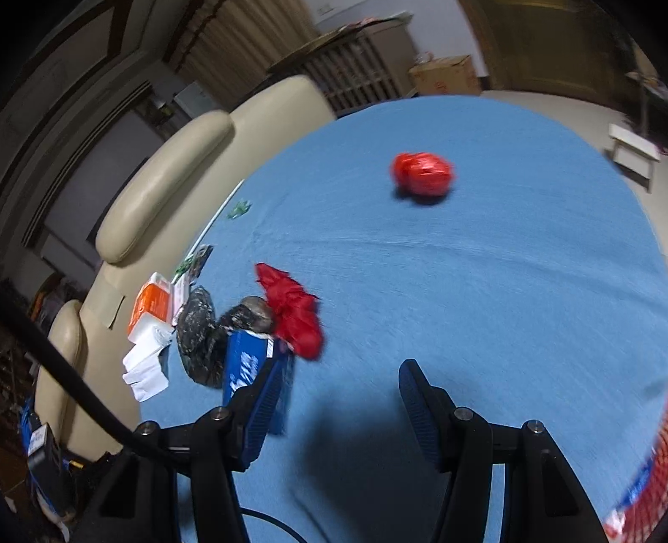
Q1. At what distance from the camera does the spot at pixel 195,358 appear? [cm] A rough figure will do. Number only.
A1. 22

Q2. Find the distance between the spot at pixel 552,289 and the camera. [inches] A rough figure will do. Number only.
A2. 6

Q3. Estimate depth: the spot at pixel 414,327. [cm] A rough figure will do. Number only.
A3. 19

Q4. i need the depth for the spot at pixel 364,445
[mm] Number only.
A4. 152

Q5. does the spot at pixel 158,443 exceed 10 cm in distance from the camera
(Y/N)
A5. N

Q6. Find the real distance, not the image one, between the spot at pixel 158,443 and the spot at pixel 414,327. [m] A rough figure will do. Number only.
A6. 0.18

